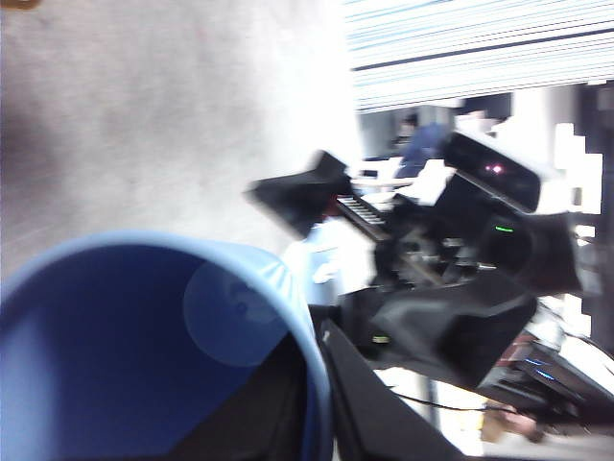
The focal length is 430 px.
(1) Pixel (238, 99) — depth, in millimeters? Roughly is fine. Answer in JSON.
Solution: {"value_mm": 448}
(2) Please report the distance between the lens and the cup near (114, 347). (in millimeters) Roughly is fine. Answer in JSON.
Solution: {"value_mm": 142}
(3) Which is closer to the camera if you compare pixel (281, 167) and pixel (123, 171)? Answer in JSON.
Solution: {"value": "pixel (123, 171)"}
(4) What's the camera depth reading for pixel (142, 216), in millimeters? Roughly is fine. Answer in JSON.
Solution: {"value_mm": 320}
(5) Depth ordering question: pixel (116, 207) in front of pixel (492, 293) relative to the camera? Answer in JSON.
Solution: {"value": false}
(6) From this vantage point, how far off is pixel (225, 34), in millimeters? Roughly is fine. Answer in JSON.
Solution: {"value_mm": 429}
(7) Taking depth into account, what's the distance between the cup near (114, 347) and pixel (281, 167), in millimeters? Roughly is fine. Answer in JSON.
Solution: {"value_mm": 413}
